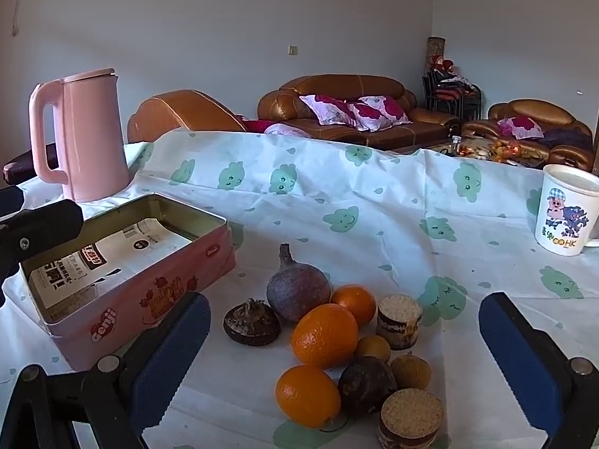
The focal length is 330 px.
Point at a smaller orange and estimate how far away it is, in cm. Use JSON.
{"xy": [353, 296], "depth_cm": 23.3}
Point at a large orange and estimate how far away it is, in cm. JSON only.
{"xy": [323, 339], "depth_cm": 19.0}
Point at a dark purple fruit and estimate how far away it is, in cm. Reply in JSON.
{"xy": [367, 382], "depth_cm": 16.5}
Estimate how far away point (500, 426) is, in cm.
14.9
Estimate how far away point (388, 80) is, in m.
3.604
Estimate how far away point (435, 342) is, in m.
0.222
